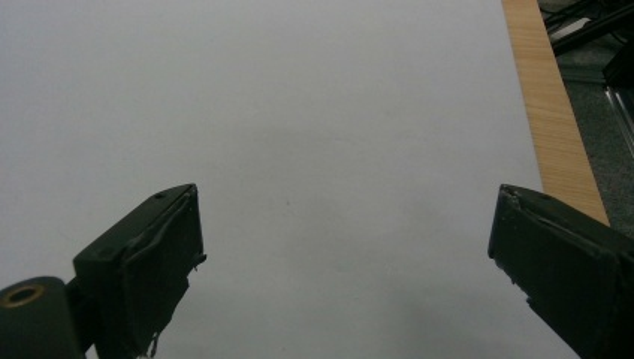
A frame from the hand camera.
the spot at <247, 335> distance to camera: 122 mm
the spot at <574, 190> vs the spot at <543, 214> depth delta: 95 mm
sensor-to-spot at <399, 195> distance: 153 mm
